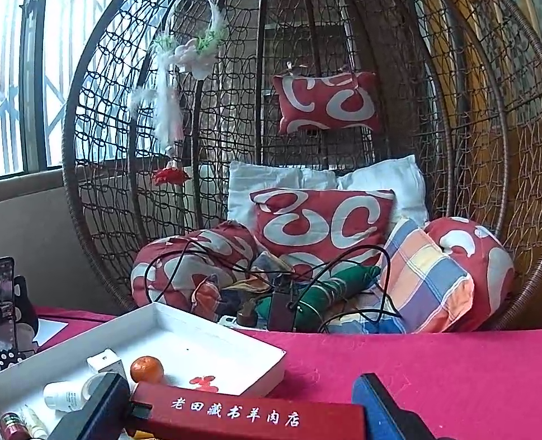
<question>Would you say point 301,68 is behind point 110,71, depth-wise, from the camera's view?</question>
<answer>Yes.</answer>
<question>Is point 432,330 set back farther from the camera than point 173,222?</question>
<answer>No.</answer>
<question>Which is further into the scene, point 463,133 or point 392,311?</question>
<answer>Point 463,133 is the farther one.</answer>
<question>Checking: how far is point 338,102 from my camera right now (metres)?</question>
<answer>It's roughly 0.939 metres from the lens.</answer>
<question>Distance, point 392,311 to point 110,71 (metres)?</question>
<answer>~0.772 metres</answer>
<question>Estimate how far point 432,330 lies from point 301,68 in the physical scene. (in metres)</question>
<answer>Best guess: 0.843 metres.</answer>
